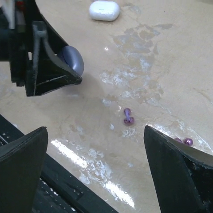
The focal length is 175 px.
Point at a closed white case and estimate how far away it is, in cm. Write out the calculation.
Location: (104, 9)
Endpoints: (89, 9), (119, 12)
Span in the image = √((119 - 89)² + (12 - 9)²) = 30 px
True span ≈ 6.5 cm
Distance from the camera = focal length × true span / span in the image = 175 × 6.5 / 30 = 37.9 cm
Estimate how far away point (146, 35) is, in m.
0.342
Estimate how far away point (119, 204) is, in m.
0.273
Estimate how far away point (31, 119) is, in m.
0.357
